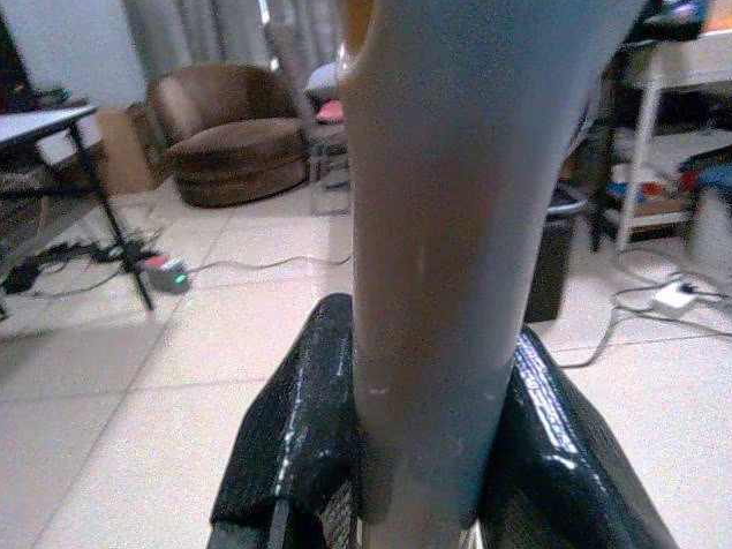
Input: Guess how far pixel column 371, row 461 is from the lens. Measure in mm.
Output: 64 millimetres
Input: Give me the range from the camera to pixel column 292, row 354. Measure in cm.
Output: 6.9 centimetres
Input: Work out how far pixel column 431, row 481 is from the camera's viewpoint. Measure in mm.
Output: 62 millimetres
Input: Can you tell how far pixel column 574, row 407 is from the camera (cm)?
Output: 6.1 centimetres
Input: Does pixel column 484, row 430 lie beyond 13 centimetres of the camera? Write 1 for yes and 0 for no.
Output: 0
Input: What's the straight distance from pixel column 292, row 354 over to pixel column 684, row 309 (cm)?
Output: 136.1 centimetres
